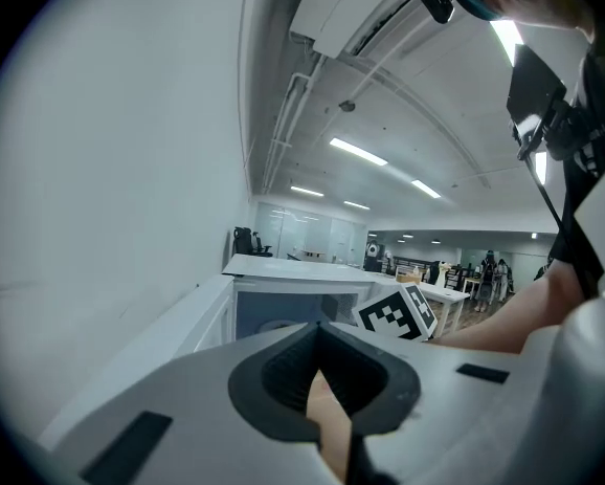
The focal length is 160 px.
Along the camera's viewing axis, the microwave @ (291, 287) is 0.30 m out.
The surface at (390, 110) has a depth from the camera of 2.05 m.
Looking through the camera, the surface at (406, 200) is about 4.79 m away.
